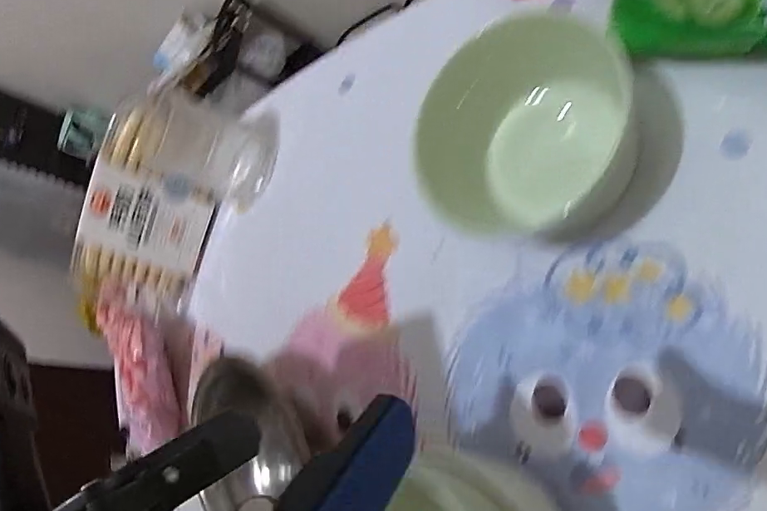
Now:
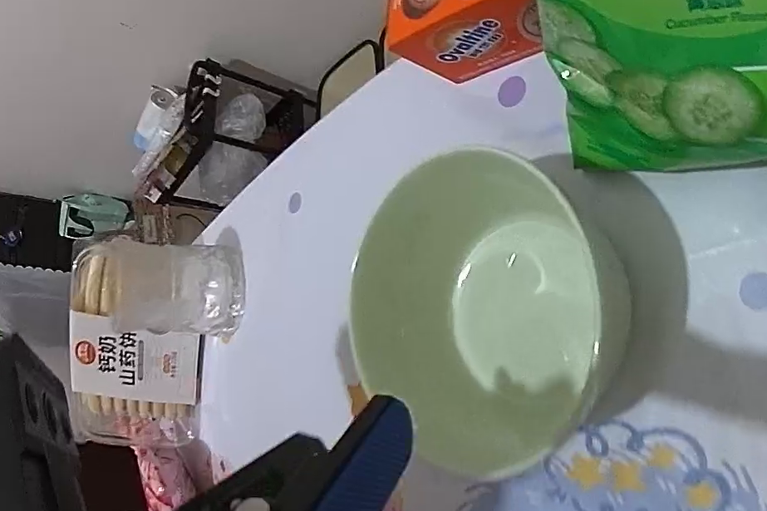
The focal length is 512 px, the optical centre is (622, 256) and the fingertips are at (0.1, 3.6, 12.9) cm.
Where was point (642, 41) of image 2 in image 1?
out of view
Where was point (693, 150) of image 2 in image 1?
[696, 34]
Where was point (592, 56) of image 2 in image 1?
out of view
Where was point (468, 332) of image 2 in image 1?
[501, 165]
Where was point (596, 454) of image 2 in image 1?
[592, 270]
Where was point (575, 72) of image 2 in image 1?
out of view
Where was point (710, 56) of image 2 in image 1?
out of view
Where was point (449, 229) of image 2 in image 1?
[506, 82]
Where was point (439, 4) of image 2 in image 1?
out of view
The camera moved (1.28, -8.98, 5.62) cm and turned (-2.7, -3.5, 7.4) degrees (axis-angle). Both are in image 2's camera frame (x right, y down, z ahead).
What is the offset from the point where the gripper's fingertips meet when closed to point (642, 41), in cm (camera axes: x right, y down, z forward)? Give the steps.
Same point in image 1: out of view, so can't triangulate
Depth by eye ~ 13.4 cm
Right of the camera ~ 0.6 cm
Down from the camera ~ -6.0 cm
From the fingertips = (right, down, depth) - fingertips = (0.6, -6.0, 13.4) - (0.1, 3.6, 12.9) = (0.5, -9.6, 0.5) cm
Would closing now pinch that exact spot? no
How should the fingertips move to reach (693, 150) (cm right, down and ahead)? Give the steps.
Same point in image 1: (696, 34)
Lens distortion: too large to triangulate
Depth by eye ~ 16.4 cm
Right of the camera = (x - centre x) * depth / focal length = (693 - 622) * 16.4 / 512 = 2.3 cm
Down from the camera = (y - centre y) * depth / focal length = (150 - 256) * 16.4 / 512 = -3.4 cm
From the fingertips = (right, down, depth) - fingertips = (2.3, -3.4, 16.4) - (0.1, 3.6, 12.9) = (2.2, -7.0, 3.5) cm
Would closing now pinch that exact spot? no
